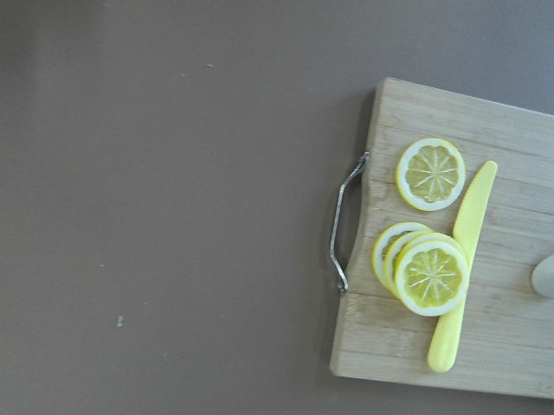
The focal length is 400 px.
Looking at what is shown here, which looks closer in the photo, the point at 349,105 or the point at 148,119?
the point at 148,119

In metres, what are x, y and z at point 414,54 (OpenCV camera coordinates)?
(0.118, -0.135, 0.347)

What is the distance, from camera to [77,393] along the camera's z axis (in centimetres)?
29.8

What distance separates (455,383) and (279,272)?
0.168 metres

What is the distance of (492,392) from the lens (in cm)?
34.6

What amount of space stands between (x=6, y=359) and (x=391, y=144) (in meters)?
0.332

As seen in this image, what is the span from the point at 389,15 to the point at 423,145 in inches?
4.73

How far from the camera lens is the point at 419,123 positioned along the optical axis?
326 mm

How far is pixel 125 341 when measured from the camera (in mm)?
305

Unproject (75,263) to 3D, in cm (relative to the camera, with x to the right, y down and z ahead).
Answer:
(-15.1, 4.0, 30.1)

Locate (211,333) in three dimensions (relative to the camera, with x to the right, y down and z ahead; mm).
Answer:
(-51, 96, 314)

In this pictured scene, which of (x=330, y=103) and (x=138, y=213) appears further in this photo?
(x=330, y=103)

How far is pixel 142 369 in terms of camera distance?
1.003 ft

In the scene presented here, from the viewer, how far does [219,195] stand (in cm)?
31.9

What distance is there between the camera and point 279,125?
32.7 centimetres

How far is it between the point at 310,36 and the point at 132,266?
234 millimetres

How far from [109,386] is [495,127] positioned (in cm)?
37.0

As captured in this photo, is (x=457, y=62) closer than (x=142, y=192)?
No

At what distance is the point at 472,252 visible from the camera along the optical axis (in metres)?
0.321

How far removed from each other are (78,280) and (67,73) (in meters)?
0.158

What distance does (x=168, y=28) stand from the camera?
318 millimetres
